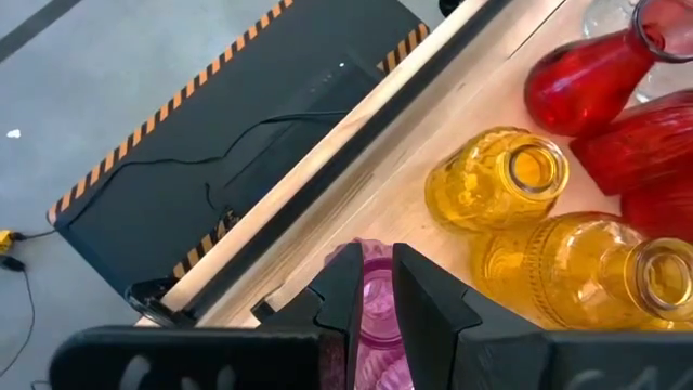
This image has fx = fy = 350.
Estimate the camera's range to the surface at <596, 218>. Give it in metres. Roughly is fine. 0.18
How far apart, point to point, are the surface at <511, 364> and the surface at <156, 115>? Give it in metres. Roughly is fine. 1.40
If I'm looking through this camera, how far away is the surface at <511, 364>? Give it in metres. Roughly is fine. 0.04
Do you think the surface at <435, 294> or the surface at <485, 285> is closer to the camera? surface at <435, 294>
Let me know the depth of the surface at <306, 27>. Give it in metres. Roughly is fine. 1.26
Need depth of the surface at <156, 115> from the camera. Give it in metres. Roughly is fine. 1.22
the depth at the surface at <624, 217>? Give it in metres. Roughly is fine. 0.27
